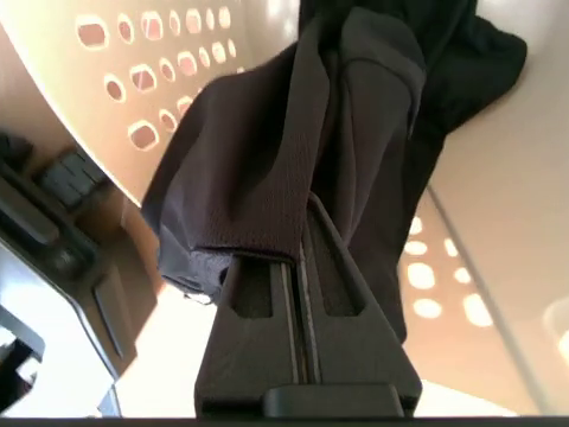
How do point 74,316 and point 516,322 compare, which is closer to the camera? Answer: Point 516,322
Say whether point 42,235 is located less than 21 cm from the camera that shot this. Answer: Nope
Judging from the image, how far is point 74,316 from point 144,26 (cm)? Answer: 31.8 cm
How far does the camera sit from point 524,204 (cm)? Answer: 31.1 cm
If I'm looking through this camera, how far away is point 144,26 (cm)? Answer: 27.7 cm
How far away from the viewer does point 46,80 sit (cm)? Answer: 20.1 cm
